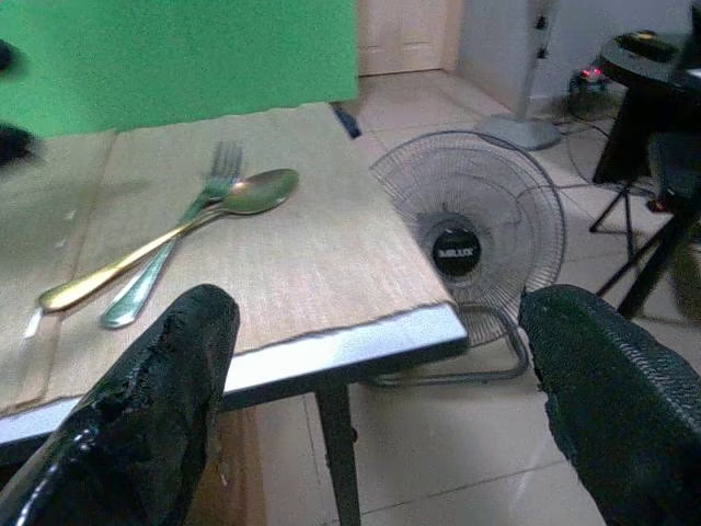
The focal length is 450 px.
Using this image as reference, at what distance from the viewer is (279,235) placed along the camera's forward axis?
297mm

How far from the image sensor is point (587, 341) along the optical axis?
0.08m

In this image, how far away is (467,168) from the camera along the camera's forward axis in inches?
31.98

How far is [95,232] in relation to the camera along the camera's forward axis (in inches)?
12.11

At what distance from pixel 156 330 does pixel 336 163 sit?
30.7 centimetres

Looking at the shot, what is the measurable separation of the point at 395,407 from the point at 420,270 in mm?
695

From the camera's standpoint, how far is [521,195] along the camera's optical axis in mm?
805

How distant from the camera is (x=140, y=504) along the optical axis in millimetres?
63

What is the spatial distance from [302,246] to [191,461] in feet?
0.72

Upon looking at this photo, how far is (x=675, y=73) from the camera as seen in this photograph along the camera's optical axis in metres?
1.24

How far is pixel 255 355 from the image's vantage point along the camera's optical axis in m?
0.23

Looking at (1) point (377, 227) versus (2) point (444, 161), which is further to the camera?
(2) point (444, 161)

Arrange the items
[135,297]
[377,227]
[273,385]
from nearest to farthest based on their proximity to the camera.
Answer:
[273,385] < [135,297] < [377,227]

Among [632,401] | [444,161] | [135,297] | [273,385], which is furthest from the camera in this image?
[444,161]

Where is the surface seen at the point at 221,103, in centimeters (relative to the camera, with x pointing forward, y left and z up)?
(43.7, 12.8, 15.5)

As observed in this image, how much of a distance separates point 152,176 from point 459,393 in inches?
29.84

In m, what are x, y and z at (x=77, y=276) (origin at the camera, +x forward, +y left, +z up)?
(0.273, 0.169, -0.010)

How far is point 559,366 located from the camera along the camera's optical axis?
3.32 inches

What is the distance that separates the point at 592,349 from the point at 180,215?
29.8cm

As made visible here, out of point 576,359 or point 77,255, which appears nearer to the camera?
point 576,359

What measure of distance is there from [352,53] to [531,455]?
77.3 centimetres

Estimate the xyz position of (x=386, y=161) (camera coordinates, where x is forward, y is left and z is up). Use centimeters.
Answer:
(79.3, -6.3, 17.6)

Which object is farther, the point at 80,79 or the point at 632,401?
the point at 80,79
